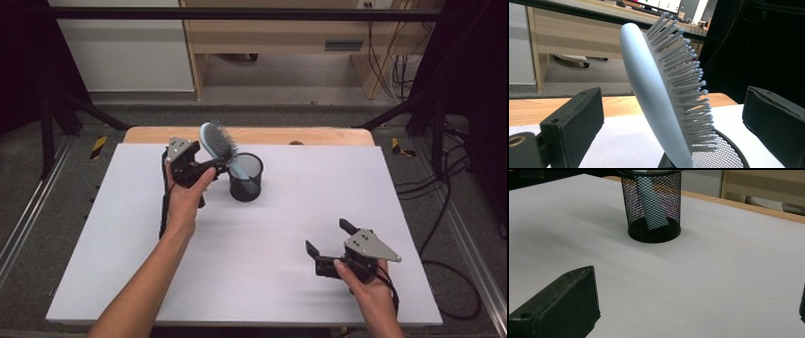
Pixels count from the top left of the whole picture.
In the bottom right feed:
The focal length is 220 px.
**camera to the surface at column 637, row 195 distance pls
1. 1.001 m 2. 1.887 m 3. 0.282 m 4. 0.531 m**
3

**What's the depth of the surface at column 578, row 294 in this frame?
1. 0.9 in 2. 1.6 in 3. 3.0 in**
3

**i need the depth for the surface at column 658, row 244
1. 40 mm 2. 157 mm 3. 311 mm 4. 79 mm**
3

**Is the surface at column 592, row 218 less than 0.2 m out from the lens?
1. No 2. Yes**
1

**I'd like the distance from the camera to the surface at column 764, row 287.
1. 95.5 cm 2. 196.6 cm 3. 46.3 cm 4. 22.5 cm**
4

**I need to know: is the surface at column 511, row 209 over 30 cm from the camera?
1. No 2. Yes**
2

